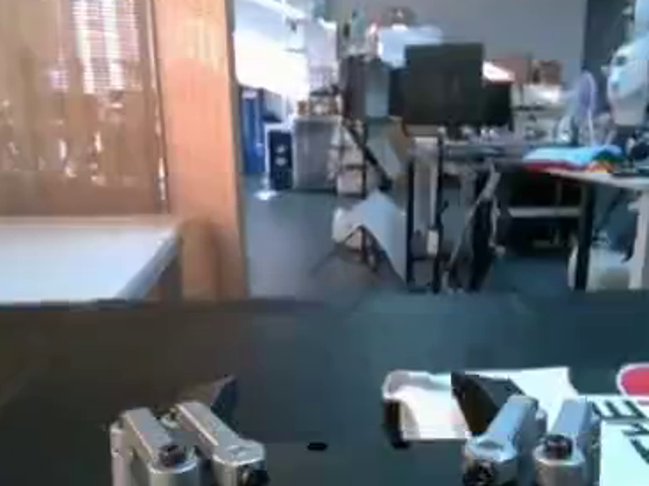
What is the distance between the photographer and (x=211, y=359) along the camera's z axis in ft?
1.818

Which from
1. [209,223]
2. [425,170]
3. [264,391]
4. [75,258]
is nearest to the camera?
[264,391]

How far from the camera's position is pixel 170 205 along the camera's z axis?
4.852 feet

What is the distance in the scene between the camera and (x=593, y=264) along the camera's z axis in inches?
117.59

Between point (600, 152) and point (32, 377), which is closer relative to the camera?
point (32, 377)

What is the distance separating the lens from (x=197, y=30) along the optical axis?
1.147 meters

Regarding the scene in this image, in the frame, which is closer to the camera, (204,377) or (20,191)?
(204,377)

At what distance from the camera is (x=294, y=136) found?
701.7 centimetres

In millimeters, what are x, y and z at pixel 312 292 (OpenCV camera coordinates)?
(-72, 284, 3359)

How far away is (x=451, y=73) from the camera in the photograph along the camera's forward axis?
238.2cm

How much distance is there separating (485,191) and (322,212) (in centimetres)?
338.6

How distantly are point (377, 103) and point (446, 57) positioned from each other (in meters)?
0.940

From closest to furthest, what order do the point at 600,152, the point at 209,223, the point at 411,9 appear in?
the point at 209,223 → the point at 600,152 → the point at 411,9

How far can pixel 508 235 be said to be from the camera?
176.21 inches

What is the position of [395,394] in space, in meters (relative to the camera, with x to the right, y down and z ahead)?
(0.056, 0.120, 0.462)

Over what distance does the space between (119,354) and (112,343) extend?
0.028 meters

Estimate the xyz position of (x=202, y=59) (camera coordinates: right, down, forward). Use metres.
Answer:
(-0.239, -0.360, 1.142)

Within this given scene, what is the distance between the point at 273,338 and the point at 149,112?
3.354 ft

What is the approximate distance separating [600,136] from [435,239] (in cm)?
133.2

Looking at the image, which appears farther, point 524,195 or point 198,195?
point 524,195

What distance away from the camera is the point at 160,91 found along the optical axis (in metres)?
1.436

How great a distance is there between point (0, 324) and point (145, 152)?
0.890 metres

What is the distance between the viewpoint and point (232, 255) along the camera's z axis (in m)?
1.178
